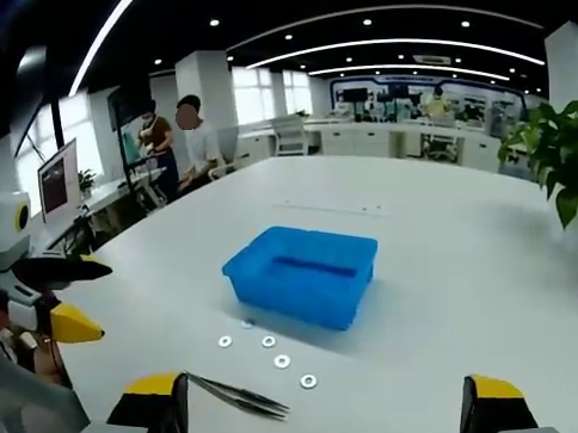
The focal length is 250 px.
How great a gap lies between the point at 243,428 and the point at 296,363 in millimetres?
89

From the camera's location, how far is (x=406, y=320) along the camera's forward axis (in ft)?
0.806

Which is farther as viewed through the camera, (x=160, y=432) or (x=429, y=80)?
(x=429, y=80)

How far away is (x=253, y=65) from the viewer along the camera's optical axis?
4613 millimetres

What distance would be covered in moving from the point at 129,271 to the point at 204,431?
1.340ft

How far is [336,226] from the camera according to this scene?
48.4 cm

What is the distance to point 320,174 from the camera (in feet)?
2.745

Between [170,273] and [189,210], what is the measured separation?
0.341 meters

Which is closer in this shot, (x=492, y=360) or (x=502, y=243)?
(x=492, y=360)

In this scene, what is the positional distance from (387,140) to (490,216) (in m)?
2.225

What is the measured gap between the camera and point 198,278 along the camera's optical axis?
39.3 centimetres

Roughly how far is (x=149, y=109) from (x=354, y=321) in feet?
6.536

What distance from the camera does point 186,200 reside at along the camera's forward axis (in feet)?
2.749

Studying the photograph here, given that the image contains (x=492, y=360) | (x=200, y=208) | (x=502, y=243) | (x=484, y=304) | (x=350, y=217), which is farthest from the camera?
(x=200, y=208)

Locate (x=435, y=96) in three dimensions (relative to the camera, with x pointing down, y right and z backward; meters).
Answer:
(-2.587, 2.805, -4.053)

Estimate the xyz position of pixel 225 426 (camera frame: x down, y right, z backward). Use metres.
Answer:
(0.185, -0.067, -0.164)

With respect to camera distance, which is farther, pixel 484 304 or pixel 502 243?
pixel 502 243

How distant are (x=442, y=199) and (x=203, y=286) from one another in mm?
561

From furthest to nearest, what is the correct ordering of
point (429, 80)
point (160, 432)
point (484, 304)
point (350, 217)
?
1. point (429, 80)
2. point (350, 217)
3. point (484, 304)
4. point (160, 432)

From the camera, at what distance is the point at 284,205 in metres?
0.624

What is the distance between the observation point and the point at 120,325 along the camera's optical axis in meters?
0.310

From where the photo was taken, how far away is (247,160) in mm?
3442

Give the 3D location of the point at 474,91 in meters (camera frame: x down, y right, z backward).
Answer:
(-2.940, 3.791, -3.838)
